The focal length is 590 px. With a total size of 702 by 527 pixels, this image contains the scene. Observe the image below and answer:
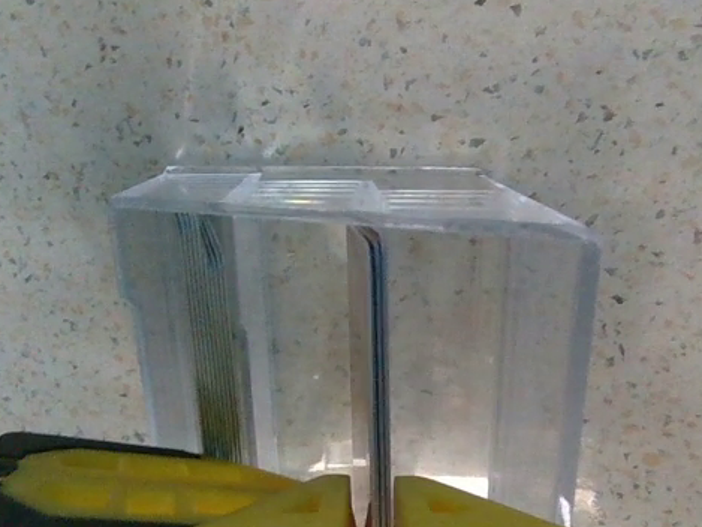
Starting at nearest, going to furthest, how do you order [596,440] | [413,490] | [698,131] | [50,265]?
[413,490]
[698,131]
[596,440]
[50,265]

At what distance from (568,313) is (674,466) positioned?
5.0 cm

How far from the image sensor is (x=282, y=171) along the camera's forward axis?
16.5 centimetres

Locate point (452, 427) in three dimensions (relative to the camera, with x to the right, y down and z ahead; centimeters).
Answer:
(2.9, 4.7, 16.6)

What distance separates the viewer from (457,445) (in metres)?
0.167

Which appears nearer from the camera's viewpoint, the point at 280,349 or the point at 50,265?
the point at 280,349

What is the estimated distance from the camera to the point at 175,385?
0.594 feet

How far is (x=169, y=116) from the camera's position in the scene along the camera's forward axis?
6.75 inches

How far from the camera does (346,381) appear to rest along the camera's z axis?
6.83 inches

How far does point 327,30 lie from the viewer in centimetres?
15.2

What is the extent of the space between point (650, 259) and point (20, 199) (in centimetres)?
19.2

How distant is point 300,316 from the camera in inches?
6.79

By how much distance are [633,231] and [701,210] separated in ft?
0.049

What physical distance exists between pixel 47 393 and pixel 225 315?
0.311 feet

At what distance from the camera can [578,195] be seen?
0.142m

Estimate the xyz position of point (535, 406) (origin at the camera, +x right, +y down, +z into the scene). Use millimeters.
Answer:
(50, 39, 157)

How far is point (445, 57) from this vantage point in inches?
5.67

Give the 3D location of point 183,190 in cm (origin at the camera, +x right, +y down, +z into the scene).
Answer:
(-4.7, -2.0, 16.5)

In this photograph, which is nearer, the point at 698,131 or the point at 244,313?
the point at 698,131

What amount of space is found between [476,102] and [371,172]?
0.032 meters

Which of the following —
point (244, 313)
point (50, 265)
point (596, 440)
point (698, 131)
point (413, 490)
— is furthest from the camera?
point (50, 265)

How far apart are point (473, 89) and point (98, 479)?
117 mm

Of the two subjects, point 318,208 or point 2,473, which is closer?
point 2,473
